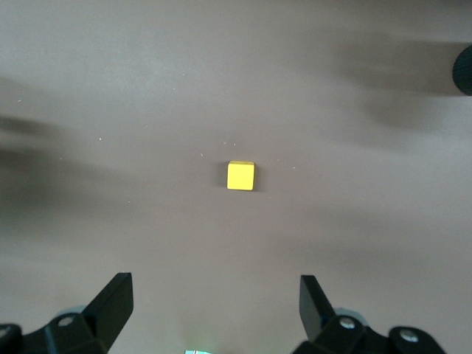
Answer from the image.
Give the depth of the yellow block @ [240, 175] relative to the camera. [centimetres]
~54.9 centimetres

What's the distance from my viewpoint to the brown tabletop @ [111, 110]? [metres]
~0.591 metres

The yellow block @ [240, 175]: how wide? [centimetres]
~4.8 centimetres

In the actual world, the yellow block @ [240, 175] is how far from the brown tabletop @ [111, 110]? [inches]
~11.9 inches

